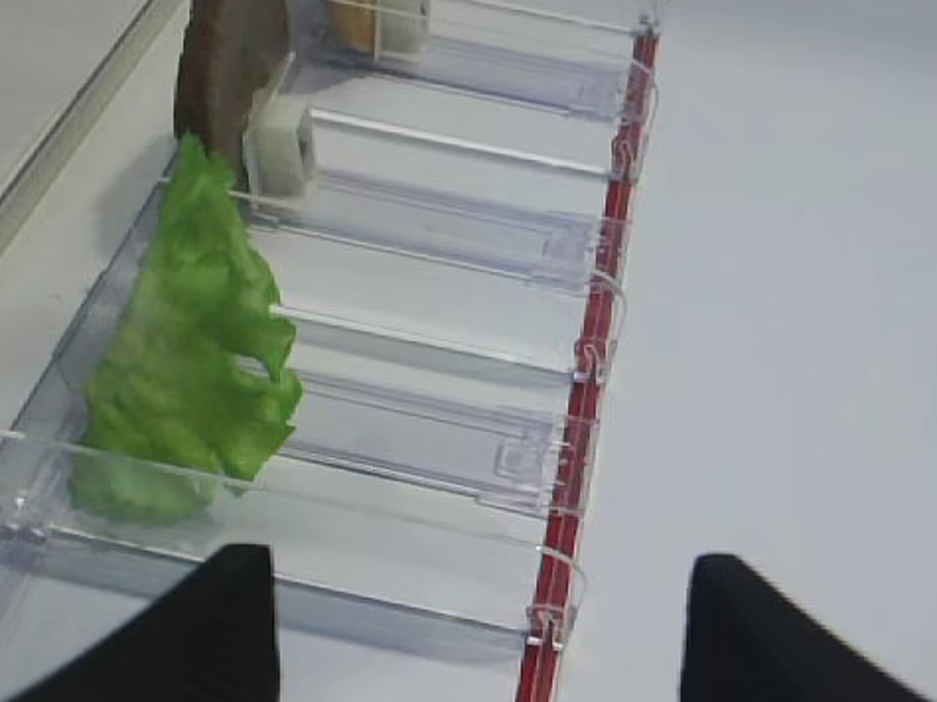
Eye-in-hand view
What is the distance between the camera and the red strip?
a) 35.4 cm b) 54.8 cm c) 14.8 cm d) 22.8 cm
a)
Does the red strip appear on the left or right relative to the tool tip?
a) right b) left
a)
